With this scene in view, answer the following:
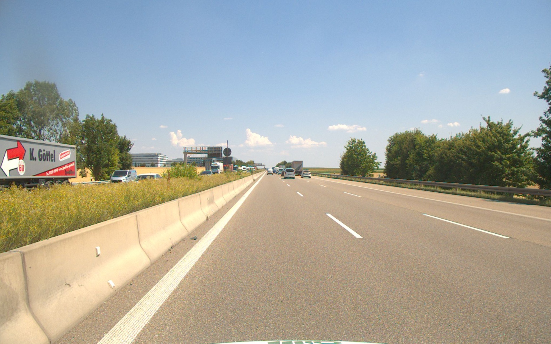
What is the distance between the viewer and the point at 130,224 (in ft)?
23.1

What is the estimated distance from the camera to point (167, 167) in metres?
20.9

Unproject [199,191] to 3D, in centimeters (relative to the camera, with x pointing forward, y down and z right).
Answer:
(1537, 72, -269)

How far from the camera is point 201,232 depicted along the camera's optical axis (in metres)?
11.7

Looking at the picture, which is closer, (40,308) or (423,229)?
(40,308)

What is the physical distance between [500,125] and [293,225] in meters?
29.2

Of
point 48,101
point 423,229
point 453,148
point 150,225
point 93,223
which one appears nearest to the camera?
point 93,223

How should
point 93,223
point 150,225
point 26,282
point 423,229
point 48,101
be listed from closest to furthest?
point 26,282 < point 93,223 < point 150,225 < point 423,229 < point 48,101

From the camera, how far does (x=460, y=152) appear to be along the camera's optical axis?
130 feet

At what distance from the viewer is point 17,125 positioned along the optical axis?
49080 mm

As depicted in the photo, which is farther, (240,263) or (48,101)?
(48,101)

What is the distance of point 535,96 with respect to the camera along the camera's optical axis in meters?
27.9

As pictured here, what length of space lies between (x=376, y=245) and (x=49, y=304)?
6.90 metres

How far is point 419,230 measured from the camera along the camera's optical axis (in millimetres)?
12534

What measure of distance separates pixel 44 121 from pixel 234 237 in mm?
43835

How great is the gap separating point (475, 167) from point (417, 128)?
18.0 m

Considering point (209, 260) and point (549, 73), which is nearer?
point (209, 260)

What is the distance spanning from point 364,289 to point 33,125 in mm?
49475

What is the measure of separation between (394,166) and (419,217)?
45403 millimetres

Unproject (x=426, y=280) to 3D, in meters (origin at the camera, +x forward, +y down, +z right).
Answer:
(6.67, 1.53, 2.11)

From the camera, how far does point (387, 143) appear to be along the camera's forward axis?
65.4 metres

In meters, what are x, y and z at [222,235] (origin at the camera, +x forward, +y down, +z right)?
(11.03, 1.51, -1.36)

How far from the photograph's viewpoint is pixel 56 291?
446cm
